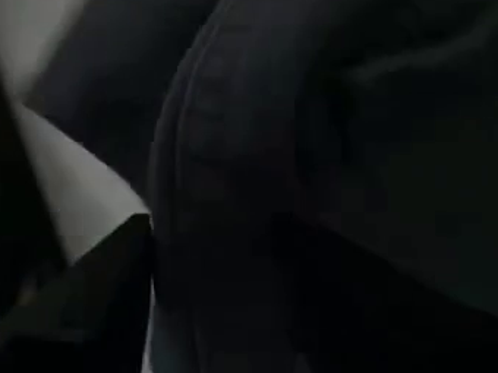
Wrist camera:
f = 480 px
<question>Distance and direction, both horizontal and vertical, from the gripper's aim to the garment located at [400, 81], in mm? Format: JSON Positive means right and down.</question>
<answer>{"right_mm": 66, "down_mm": -23}</answer>
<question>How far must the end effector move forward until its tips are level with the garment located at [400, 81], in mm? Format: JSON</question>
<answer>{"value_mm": 66}</answer>
